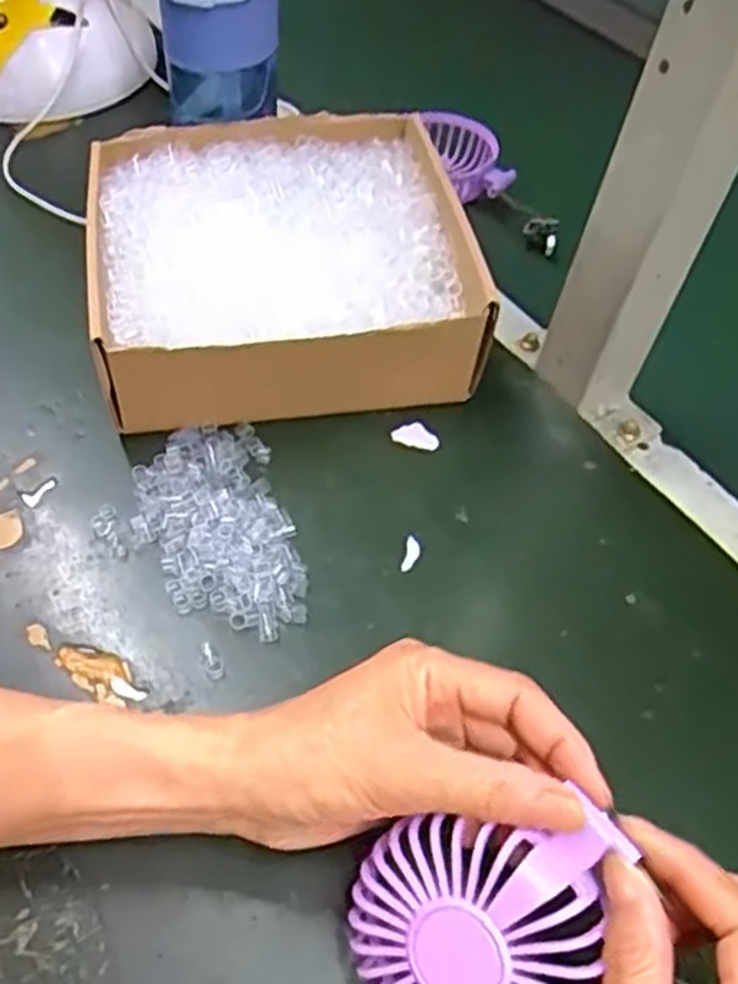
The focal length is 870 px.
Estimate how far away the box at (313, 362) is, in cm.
53.1
